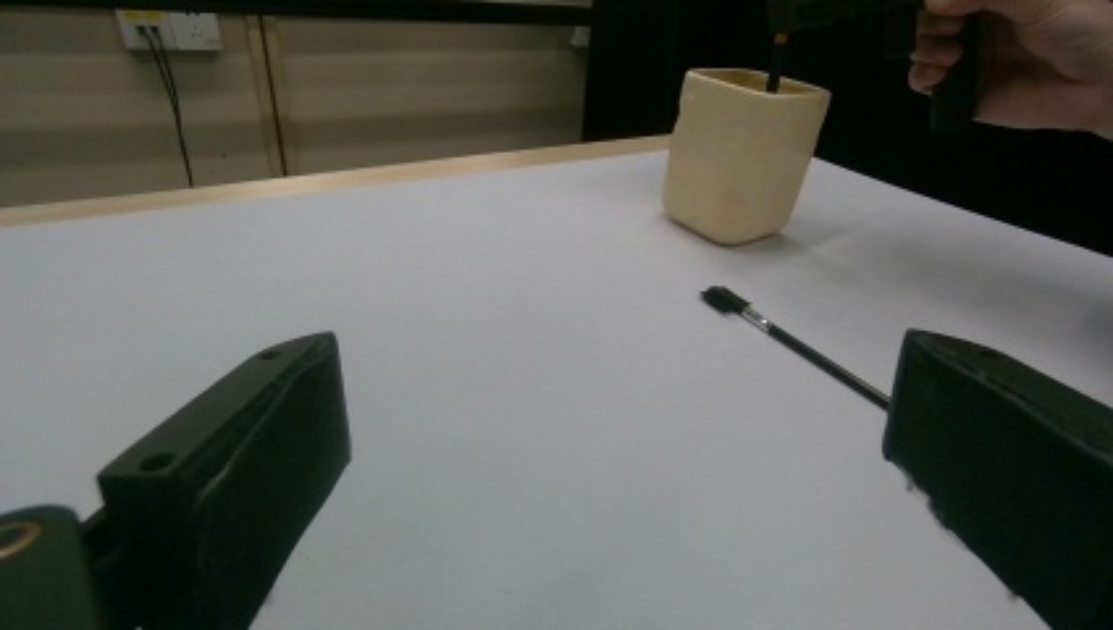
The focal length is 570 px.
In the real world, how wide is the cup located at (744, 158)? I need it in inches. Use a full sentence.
A grasp on the cup located at (744, 158) requires a jaw opening of about 3.8 in.
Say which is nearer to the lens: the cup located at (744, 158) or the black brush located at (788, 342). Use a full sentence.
The nearer to the camera, of the cup located at (744, 158) and the black brush located at (788, 342), is the black brush.
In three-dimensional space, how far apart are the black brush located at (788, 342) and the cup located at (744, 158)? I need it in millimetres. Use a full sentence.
The real-world distance between the black brush located at (788, 342) and the cup located at (744, 158) is approximately 138 mm.
